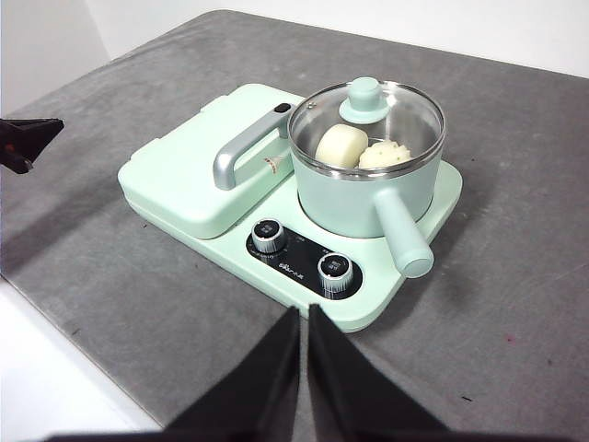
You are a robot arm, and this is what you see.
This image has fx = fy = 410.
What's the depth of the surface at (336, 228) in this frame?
431 mm.

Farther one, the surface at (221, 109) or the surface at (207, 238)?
The surface at (221, 109).

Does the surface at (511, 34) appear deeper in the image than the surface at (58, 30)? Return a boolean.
False

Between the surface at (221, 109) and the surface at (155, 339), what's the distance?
313 mm.

